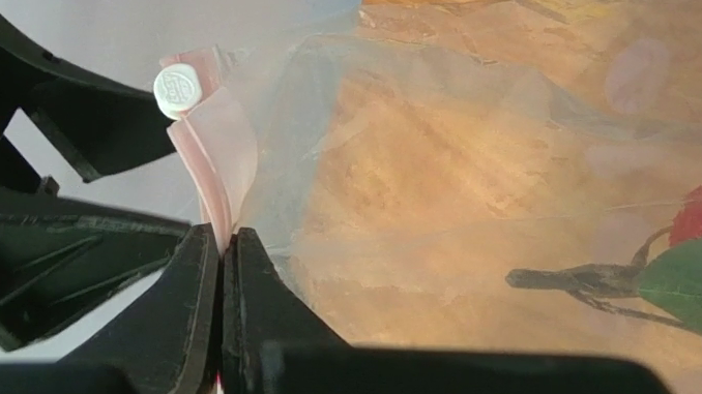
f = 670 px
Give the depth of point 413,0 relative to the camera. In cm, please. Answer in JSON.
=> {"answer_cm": 56.0}
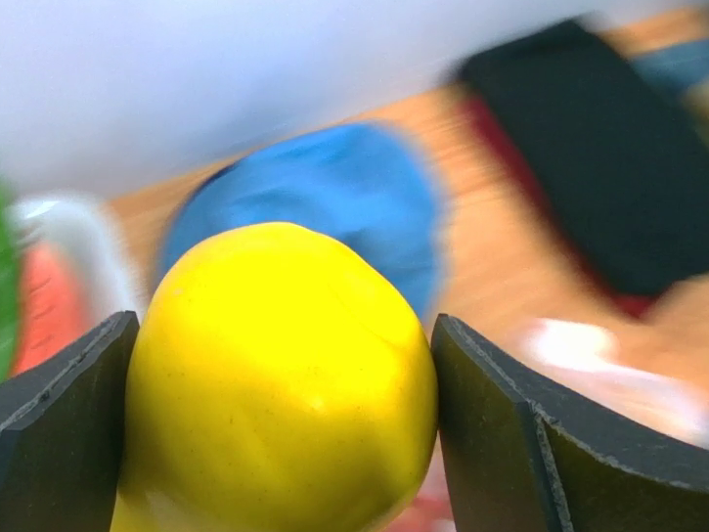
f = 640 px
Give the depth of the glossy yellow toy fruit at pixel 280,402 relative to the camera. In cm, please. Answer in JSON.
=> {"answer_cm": 11.1}
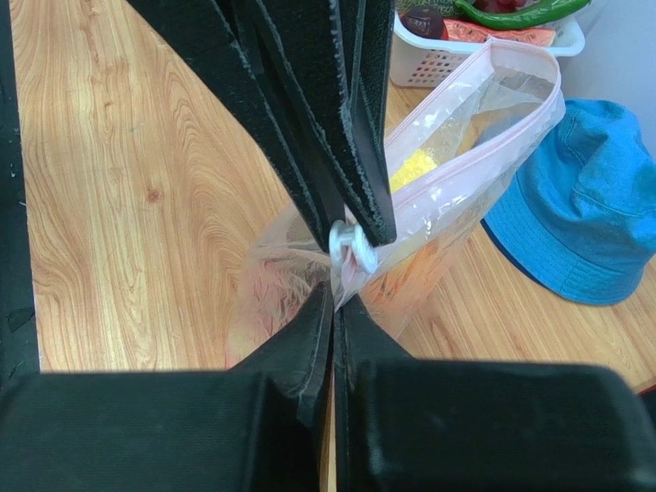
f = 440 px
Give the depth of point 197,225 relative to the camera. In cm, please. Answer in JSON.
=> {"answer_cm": 45.2}
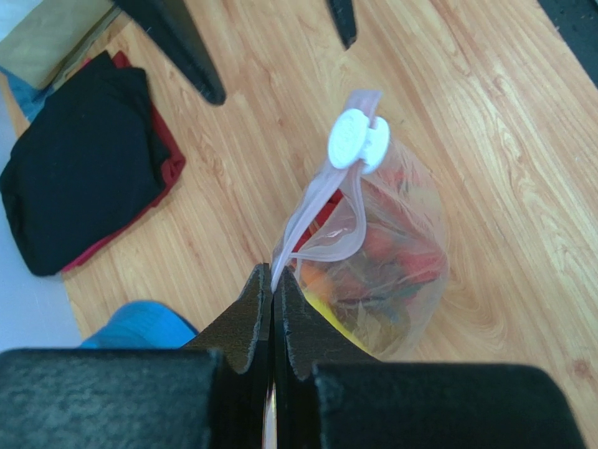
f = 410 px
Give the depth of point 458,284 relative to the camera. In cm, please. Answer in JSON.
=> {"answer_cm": 39.1}
